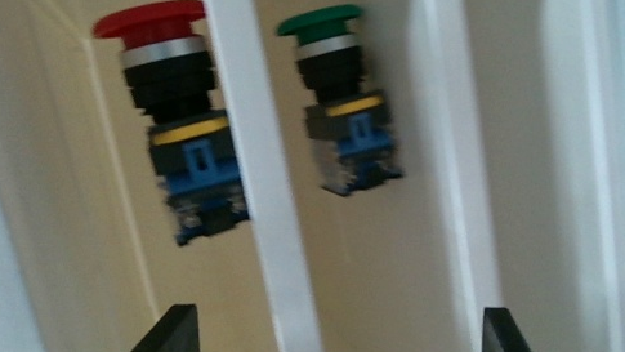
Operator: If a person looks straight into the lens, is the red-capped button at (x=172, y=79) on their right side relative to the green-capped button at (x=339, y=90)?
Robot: yes
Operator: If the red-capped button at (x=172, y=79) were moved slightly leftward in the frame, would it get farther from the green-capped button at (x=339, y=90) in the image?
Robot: yes
